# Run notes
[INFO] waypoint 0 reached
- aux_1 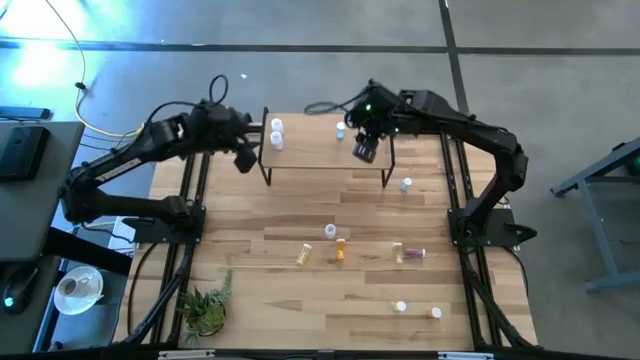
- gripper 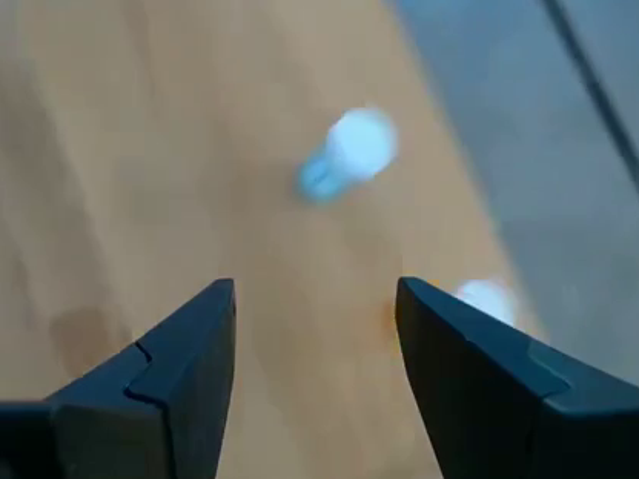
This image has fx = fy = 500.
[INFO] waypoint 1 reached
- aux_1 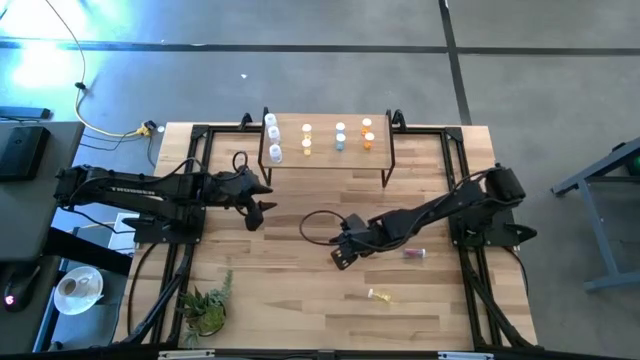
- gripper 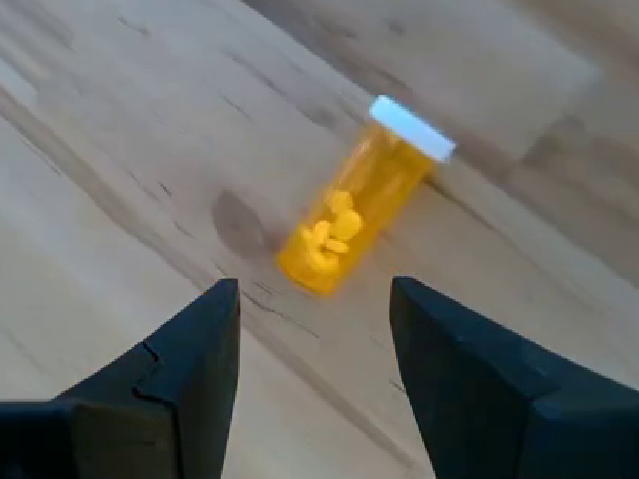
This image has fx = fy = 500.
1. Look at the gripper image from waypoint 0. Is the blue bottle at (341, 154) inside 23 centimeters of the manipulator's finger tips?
Yes
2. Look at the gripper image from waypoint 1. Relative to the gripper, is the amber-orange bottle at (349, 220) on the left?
No
